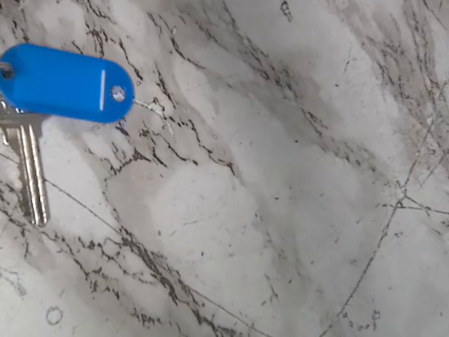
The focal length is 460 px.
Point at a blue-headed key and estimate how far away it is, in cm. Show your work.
Location: (57, 82)
Edge pixels: (58, 116), (71, 51)
Span in the image = √((71 − 58)² + (116 − 51)²) = 66 px
True span ≈ 2.2 cm
Depth = focal length × true span ÷ span in the image = 460 × 2.2 ÷ 66 = 15.3 cm
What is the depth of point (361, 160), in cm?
21.4
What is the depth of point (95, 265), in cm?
16.4
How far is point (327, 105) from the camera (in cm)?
21.0
